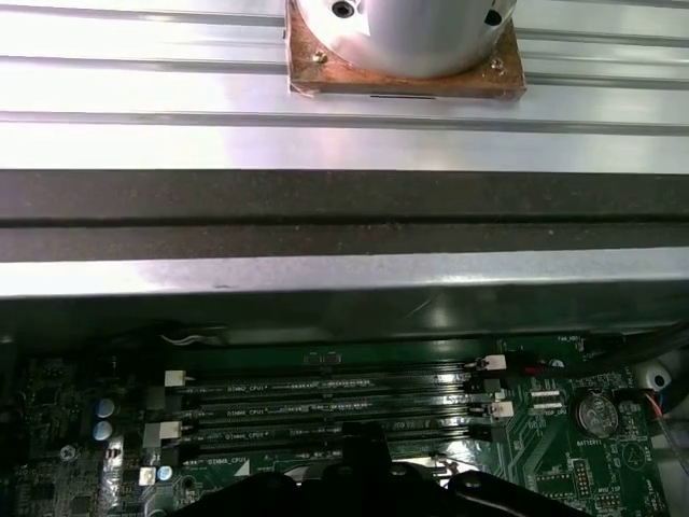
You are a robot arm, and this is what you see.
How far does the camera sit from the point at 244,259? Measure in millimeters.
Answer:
Roughly 61 mm.
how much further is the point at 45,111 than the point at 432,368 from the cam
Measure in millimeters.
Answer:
Roughly 44 mm.
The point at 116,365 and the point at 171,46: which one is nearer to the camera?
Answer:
The point at 116,365.
